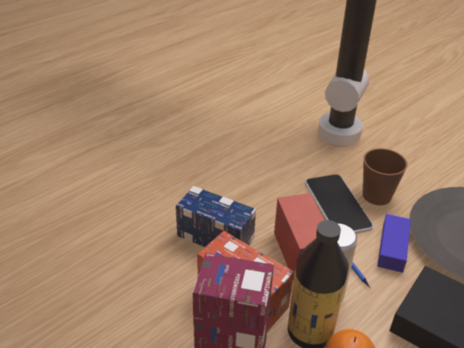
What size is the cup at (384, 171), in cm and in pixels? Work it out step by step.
Physical span ≈ 10.4 cm
Opposite edges: (383, 205), (385, 149)
Span in pixels = √((385 − 383)² + (205 − 149)²) = 56 px
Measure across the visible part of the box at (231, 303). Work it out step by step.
Physical span ≈ 9.3 cm
Opposite edges: (193, 299), (269, 307)
Span in pixels = √((269 − 193)² + (307 − 299)²) = 76 px
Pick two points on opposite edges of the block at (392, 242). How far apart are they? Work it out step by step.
Physical span ≈ 4.5 cm
Opposite edges: (380, 241), (407, 245)
Span in pixels = √((407 − 380)² + (245 − 241)²) = 27 px
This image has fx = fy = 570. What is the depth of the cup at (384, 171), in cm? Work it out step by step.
Distance from the camera = focal length × physical span ÷ span in pixels = 570 × 10.4 ÷ 56 = 105.9 cm
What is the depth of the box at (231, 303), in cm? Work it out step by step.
Distance from the camera = focal length × physical span ÷ span in pixels = 570 × 9.3 ÷ 76 = 69.8 cm
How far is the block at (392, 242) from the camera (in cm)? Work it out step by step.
Distance from the camera = focal length × physical span ÷ span in pixels = 570 × 4.5 ÷ 27 = 95.0 cm
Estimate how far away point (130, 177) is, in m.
1.109
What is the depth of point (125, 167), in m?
1.135
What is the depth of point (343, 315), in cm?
86.9
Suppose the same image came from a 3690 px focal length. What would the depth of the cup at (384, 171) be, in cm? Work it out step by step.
Distance from the camera = focal length × physical span ÷ span in pixels = 3690 × 10.4 ÷ 56 = 685.3 cm
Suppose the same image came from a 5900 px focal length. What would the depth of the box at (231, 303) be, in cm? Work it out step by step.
Distance from the camera = focal length × physical span ÷ span in pixels = 5900 × 9.3 ÷ 76 = 722.0 cm
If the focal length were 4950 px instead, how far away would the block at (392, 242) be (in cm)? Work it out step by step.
Distance from the camera = focal length × physical span ÷ span in pixels = 4950 × 4.5 ÷ 27 = 825.0 cm
